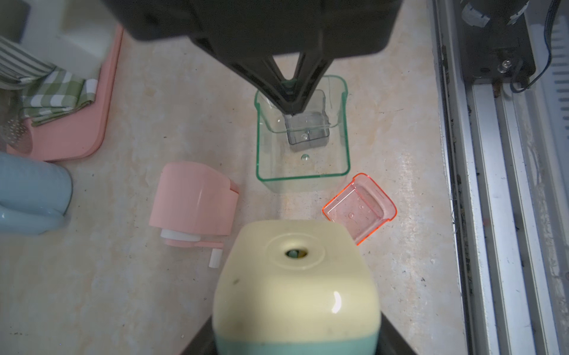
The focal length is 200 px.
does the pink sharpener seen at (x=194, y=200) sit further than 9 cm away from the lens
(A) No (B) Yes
B
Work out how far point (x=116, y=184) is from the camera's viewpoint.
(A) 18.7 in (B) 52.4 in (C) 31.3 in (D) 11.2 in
D
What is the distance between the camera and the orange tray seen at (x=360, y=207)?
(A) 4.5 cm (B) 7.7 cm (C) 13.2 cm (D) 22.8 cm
D
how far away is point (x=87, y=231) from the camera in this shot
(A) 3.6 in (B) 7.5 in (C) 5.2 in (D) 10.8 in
D
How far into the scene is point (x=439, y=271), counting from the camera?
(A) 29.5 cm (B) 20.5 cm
B
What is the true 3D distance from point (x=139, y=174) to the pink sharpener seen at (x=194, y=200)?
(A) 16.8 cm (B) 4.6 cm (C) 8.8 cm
A
